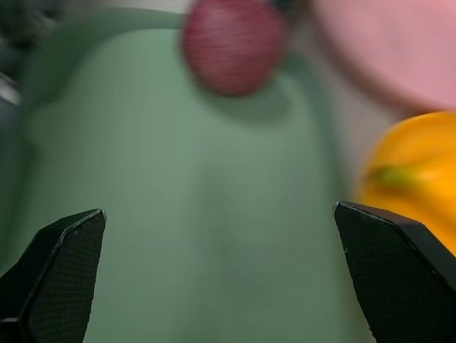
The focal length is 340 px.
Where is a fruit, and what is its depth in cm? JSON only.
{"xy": [233, 36], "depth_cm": 18.3}
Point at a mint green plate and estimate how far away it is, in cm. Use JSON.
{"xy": [205, 215], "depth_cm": 18.7}
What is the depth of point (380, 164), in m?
0.221
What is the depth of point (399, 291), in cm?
7.3
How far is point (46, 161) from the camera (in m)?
0.180
